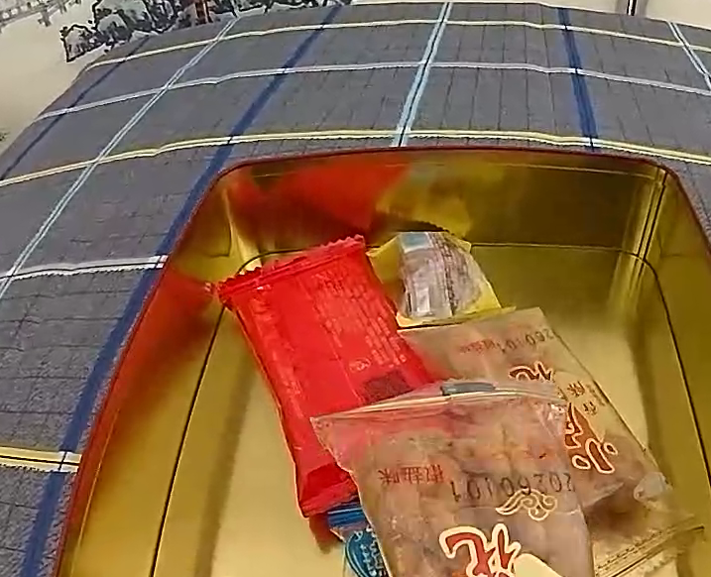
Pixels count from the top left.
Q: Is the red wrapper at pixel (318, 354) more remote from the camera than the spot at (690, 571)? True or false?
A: True.
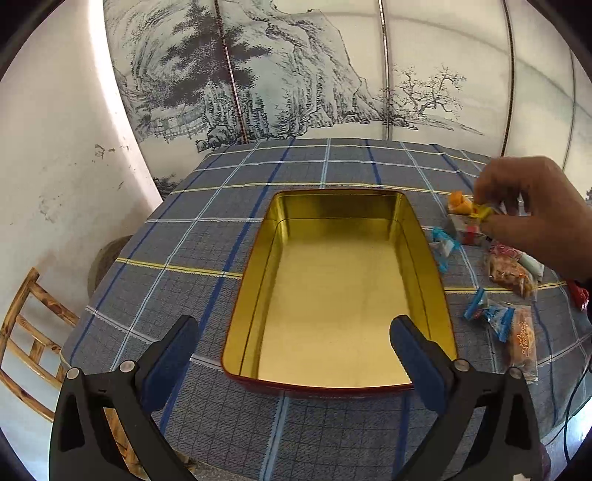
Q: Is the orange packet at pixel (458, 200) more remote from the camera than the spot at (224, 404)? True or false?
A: True.
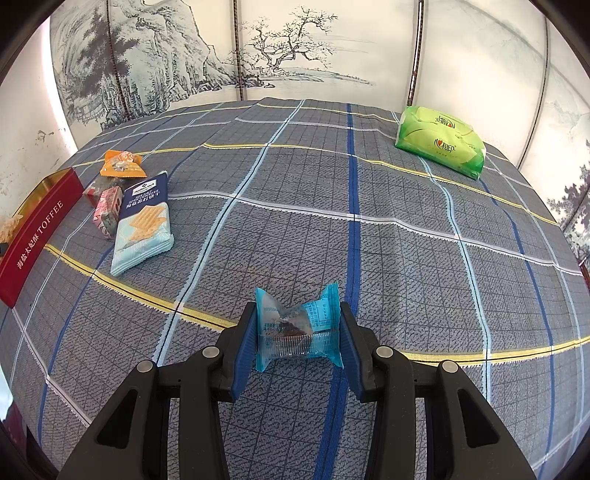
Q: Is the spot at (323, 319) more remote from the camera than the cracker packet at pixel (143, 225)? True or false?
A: False.
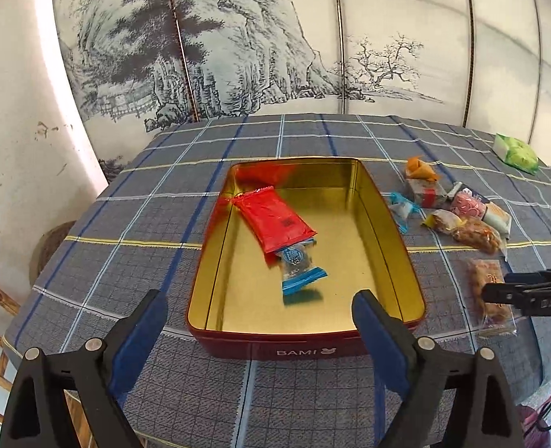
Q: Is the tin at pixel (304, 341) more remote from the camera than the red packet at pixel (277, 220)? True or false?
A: False.
